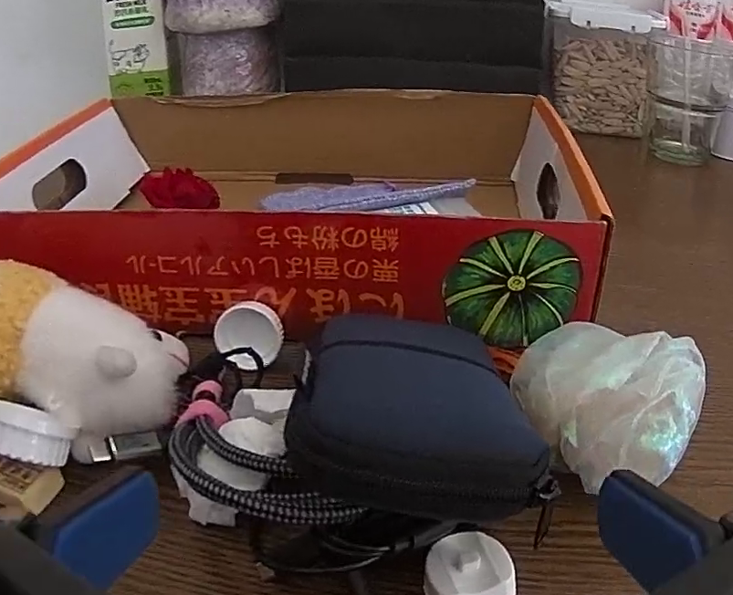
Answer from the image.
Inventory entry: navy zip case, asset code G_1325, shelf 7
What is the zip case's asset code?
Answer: G_1325
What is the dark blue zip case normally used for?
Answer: Storing and carrying small items
I want the one farther from the camera, the box at 279,266 or the spot at 532,392.
Answer: The box at 279,266
Check which of the spot at 633,350 and the spot at 17,284 is farther from the camera.
Answer: The spot at 17,284
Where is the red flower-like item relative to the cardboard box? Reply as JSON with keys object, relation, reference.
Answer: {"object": "red flower-like item", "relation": "in", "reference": "cardboard box"}
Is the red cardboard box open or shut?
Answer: The red cardboard box is open at the top.
The spot at 111,365 — depth?
Answer: About 233 millimetres
